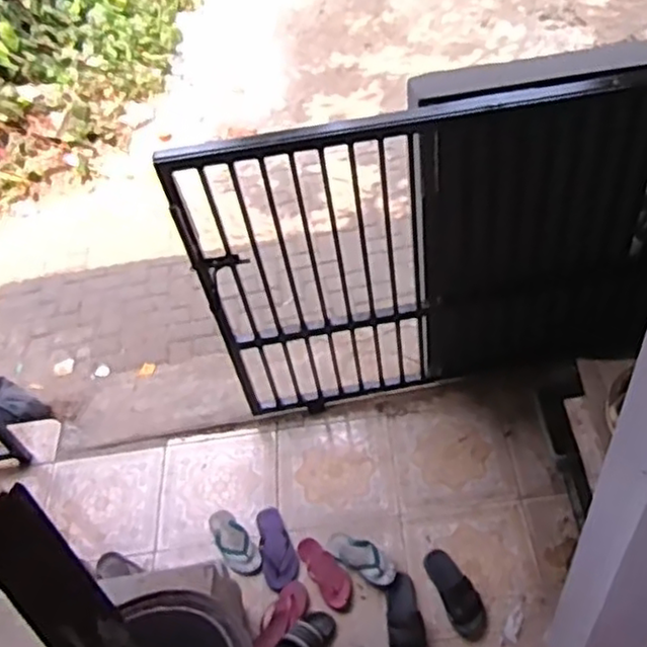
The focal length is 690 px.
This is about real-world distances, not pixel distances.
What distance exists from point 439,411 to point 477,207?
77.2 centimetres

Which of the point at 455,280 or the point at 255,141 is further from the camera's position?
the point at 455,280

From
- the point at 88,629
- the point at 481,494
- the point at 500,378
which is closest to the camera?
the point at 88,629

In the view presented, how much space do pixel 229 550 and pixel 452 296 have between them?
109.5cm

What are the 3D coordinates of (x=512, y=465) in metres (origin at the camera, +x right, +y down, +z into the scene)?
(0.634, 0.472, 2.239)

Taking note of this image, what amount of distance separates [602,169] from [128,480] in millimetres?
1872

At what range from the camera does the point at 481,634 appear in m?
1.932

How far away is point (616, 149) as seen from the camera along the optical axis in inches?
74.45

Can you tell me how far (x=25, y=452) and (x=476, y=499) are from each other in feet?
5.412

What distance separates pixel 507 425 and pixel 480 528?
0.417m

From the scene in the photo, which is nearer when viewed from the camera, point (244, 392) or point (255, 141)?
point (255, 141)

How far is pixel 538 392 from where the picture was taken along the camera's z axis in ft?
7.748

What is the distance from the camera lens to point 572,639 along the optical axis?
1560 millimetres

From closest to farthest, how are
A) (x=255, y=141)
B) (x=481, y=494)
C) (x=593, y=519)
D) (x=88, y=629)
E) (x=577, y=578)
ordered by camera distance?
(x=88, y=629)
(x=593, y=519)
(x=577, y=578)
(x=255, y=141)
(x=481, y=494)

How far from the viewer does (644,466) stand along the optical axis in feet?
3.424

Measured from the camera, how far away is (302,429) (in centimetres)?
253.5

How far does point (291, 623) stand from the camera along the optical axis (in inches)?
80.06

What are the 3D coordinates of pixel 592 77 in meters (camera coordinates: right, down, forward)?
(0.712, -0.649, 1.781)

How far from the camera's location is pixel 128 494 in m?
2.462

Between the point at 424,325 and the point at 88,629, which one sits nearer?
the point at 88,629

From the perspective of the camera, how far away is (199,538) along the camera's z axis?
230.6 centimetres

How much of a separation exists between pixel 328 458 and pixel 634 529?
144.6 cm

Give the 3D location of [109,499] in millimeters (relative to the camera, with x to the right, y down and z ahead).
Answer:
(-729, 611, 2456)
